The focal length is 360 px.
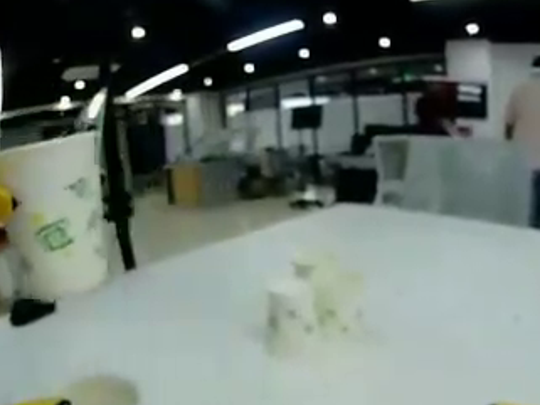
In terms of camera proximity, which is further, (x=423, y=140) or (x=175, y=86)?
(x=175, y=86)

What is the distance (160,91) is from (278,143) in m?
2.23

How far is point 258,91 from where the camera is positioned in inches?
236.19

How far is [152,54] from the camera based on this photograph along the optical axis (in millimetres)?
5177

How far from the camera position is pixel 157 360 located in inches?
15.56

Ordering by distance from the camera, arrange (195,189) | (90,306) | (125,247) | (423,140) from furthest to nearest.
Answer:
1. (195,189)
2. (423,140)
3. (125,247)
4. (90,306)

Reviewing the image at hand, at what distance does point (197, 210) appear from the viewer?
217.67 inches

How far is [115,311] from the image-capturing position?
53.7cm

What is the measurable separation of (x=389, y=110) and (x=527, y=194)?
4960 millimetres

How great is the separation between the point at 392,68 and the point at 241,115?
2.65m

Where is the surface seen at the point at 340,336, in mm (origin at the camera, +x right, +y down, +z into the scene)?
(88, 165, 413)

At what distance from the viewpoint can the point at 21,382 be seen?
32.9 centimetres

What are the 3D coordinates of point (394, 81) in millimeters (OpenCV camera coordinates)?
(1993, -2017, 5343)

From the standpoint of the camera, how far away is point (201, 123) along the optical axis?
588.8cm

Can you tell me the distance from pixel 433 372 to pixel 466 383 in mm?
43

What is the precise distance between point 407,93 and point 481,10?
1.92m

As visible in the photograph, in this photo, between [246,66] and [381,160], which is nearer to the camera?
[381,160]

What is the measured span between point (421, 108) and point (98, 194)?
299.8cm

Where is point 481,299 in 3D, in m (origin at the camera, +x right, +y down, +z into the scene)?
(0.338, 0.145, 0.480)

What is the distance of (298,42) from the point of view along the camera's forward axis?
5734 mm

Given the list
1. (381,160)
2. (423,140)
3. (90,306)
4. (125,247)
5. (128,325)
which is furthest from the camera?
(381,160)

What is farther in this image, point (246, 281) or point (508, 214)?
point (508, 214)

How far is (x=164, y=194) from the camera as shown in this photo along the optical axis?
20.200 ft
